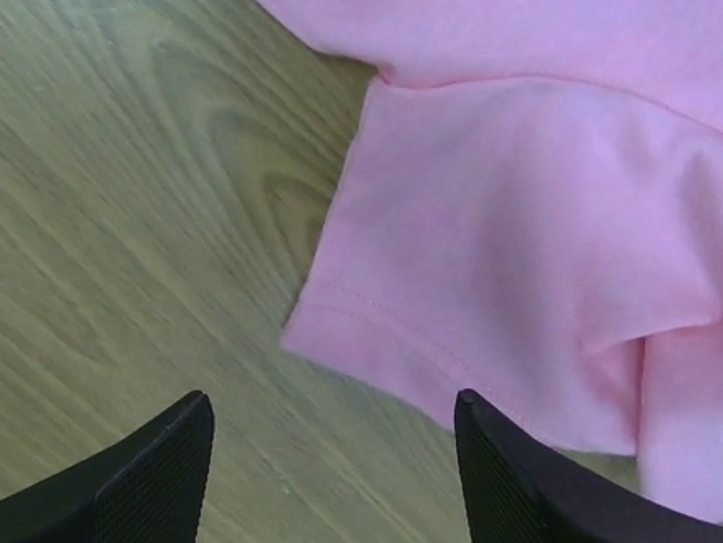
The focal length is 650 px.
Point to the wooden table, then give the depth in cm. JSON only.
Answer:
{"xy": [37, 165], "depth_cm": 16.8}

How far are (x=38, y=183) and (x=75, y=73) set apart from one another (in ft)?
0.102

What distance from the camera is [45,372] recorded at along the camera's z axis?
0.194m

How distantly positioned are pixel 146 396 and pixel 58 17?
10.6 centimetres

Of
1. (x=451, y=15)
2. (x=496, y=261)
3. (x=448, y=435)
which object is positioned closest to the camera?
(x=451, y=15)

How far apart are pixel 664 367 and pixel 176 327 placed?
13.4 cm

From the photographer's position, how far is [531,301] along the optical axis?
17.2 centimetres

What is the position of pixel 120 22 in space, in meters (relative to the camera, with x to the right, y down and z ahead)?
(-0.056, -0.058, 0.154)

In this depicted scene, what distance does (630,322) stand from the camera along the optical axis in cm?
16.9

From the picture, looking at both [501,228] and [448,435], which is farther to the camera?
[448,435]

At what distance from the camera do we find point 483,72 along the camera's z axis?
0.153m

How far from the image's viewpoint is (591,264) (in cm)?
16.7

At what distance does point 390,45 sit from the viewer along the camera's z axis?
152 mm

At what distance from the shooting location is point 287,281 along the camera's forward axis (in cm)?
18.0

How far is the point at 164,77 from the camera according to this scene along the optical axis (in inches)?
6.26

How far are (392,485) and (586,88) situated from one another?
0.131 m

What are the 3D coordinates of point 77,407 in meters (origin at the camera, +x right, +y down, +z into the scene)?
(-0.089, 0.042, 0.199)

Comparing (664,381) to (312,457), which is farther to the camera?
(312,457)
